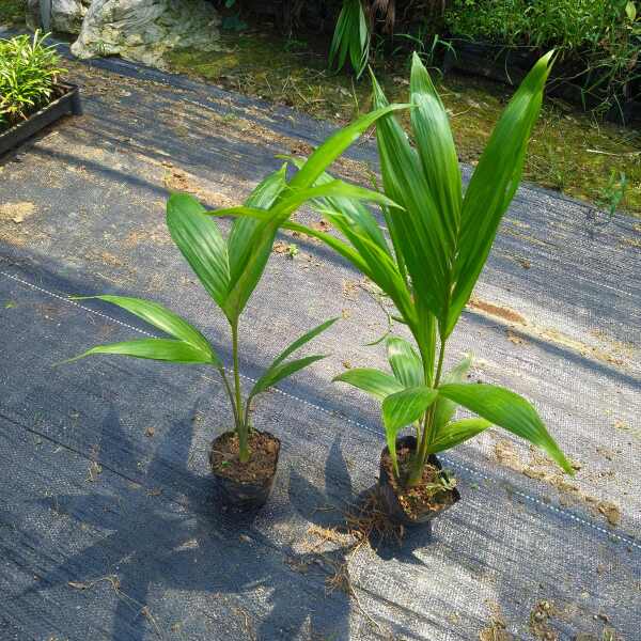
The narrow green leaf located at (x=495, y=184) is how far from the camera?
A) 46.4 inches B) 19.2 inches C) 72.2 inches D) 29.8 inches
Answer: A
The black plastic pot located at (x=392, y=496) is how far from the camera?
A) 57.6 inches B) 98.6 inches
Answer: A
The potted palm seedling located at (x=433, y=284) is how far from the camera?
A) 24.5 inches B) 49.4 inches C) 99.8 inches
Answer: B
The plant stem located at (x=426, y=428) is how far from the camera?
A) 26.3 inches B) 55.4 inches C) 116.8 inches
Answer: B
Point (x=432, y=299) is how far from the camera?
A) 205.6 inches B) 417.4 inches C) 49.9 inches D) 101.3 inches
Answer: C
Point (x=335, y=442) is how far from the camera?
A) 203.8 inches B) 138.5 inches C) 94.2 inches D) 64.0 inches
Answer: D
